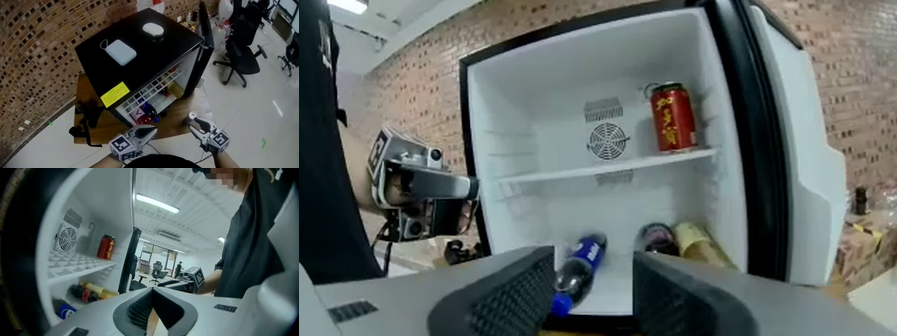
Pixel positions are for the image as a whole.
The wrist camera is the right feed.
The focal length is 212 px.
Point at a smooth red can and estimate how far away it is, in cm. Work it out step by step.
Position in the image: (672, 119)
Endpoints: (654, 120), (692, 113)
Size in the image = sqrt((692 - 654)^2 + (120 - 113)^2) = 39 px
Real size: about 6.4 cm
Depth = focal length * real size / size in the image = 212 * 6.4 / 39 = 34.8 cm
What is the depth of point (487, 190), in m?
0.348
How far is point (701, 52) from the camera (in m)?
0.290
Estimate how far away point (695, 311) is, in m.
0.061
